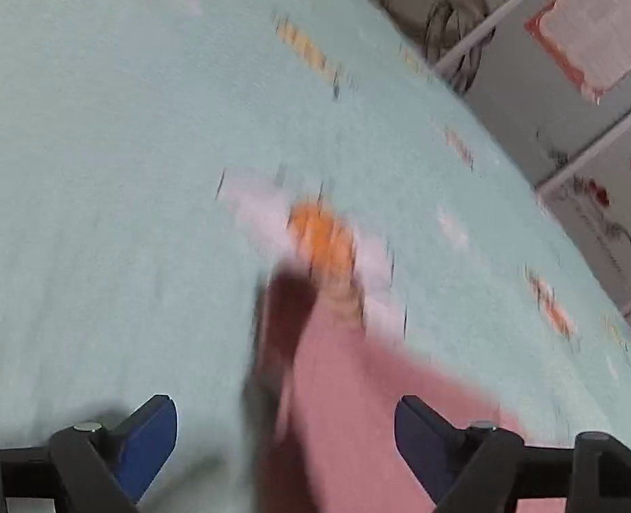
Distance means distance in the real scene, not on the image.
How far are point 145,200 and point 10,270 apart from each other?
0.088 m

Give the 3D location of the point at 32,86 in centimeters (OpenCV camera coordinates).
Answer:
(-14.8, -9.3, 22.9)

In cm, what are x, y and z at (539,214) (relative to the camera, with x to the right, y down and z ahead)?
(51.1, -9.8, 107.6)

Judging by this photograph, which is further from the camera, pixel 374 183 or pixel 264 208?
pixel 374 183

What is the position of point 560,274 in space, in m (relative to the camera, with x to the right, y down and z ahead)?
(0.458, 0.029, 0.871)

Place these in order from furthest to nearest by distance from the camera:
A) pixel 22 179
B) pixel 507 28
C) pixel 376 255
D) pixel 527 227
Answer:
pixel 507 28 > pixel 527 227 > pixel 376 255 > pixel 22 179

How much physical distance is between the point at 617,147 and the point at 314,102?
6.300 ft

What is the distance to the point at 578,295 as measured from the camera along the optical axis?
0.899 m

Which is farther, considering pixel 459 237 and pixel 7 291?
pixel 459 237

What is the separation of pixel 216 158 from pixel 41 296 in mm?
162

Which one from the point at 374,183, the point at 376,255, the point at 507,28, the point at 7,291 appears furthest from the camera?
the point at 507,28

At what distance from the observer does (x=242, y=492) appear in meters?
0.183

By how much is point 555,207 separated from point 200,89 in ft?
6.761

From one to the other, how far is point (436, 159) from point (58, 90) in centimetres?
53.0

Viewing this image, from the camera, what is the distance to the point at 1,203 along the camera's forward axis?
0.179 metres

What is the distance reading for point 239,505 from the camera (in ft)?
0.585

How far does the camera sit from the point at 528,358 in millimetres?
501

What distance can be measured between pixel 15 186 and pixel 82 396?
0.097 meters

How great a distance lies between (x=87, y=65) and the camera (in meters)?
0.271

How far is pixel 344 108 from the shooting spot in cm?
53.2

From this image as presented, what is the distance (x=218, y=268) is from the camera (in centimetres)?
25.2

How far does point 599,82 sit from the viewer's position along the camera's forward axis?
1.819 metres

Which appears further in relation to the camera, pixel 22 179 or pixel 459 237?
pixel 459 237
